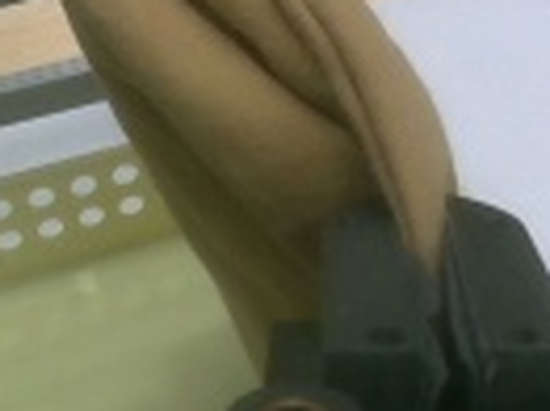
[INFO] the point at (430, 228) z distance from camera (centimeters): 10.5
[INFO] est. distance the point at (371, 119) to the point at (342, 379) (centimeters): 4.0
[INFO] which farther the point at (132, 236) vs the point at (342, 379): point at (132, 236)
